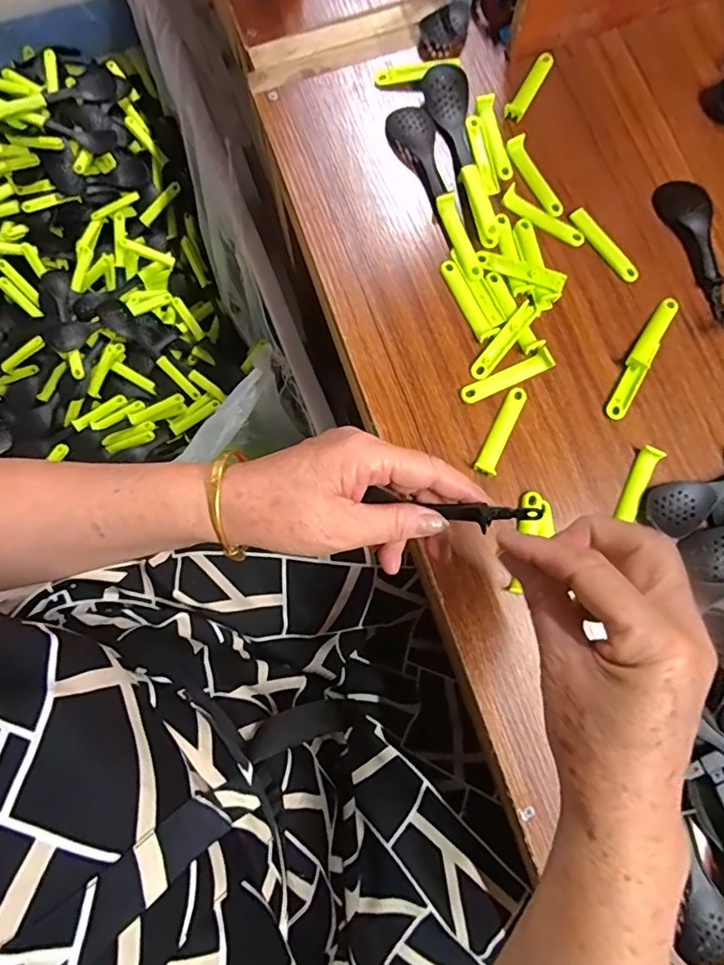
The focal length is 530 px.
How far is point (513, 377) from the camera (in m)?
0.42
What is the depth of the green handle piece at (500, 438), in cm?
41.4
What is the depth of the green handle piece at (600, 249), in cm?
44.7
